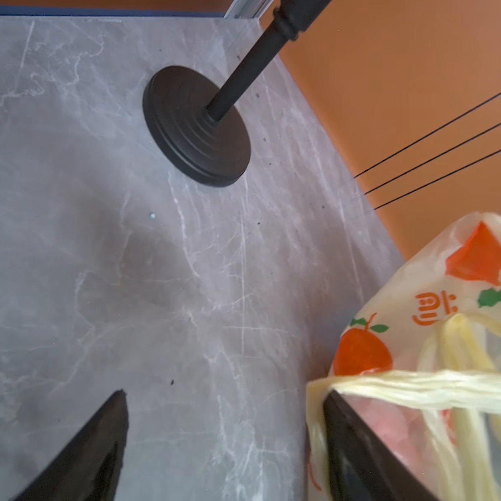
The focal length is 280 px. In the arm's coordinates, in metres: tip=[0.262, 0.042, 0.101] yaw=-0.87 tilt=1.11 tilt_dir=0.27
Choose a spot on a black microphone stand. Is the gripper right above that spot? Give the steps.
Black microphone stand: pixel (195, 130)
Spot straight below the gripper: (124, 404)
Error right in the picture ≈ 0.021 m
Error up in the picture ≈ 0.200 m
Picture right, in the arm's axes = (cos(yaw), sin(yaw)) = (cos(-0.87), sin(-0.87)) = (0.645, -0.764)
Picture up, in the arm's axes = (-sin(yaw), cos(yaw)) = (0.764, 0.645)
Move = error right × picture right + error up × picture up = 0.021 × (0.645, -0.764) + 0.200 × (0.764, 0.645) = (0.166, 0.113) m
Target = tip + move = (0.262, 0.042) + (0.166, 0.113) = (0.428, 0.155) m
Distance to move = √(0.166² + 0.113²) = 0.201 m
Lined up (within 0.02 m)? 0.201 ≥ 0.02, so no
